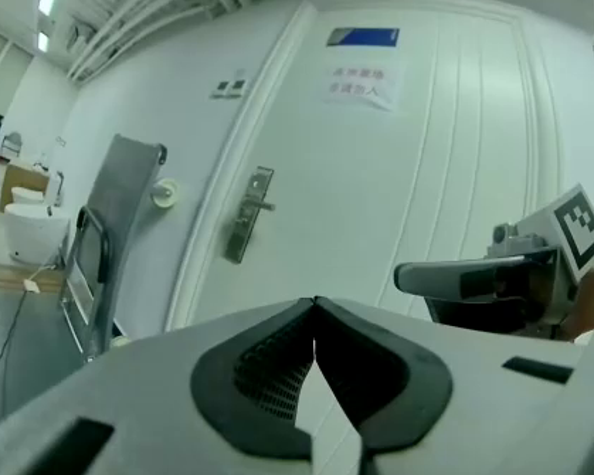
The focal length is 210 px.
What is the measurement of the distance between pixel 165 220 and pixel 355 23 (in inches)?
48.31

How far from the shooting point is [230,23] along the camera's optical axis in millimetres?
916

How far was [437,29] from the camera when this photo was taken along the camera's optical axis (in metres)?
0.464

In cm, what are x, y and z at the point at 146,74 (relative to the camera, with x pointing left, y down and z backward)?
(132.1, -131.4, -127.2)

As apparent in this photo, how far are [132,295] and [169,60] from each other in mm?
1651

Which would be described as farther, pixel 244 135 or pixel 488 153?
pixel 244 135

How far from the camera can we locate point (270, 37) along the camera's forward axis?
0.764m

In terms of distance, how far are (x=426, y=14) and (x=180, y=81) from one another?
1.386 meters

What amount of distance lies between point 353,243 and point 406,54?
0.685 meters

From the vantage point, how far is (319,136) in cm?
64.0

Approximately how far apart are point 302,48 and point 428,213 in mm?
837

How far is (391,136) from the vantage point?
0.548 m

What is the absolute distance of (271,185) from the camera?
2.305ft

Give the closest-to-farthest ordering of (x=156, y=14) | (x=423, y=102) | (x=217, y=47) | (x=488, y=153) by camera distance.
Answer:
(x=488, y=153), (x=423, y=102), (x=217, y=47), (x=156, y=14)

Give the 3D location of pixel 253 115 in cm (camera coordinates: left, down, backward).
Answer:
(17.8, -47.1, -73.9)

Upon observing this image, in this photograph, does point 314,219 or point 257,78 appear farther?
point 257,78

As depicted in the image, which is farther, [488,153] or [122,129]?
[122,129]

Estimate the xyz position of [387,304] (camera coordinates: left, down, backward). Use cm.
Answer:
(-23.4, 18.1, -54.1)

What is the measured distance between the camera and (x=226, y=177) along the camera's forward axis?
0.762m

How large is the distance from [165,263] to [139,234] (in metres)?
0.282

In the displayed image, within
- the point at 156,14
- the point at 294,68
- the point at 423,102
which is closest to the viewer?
the point at 423,102

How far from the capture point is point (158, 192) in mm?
781

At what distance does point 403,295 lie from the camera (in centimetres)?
52.5
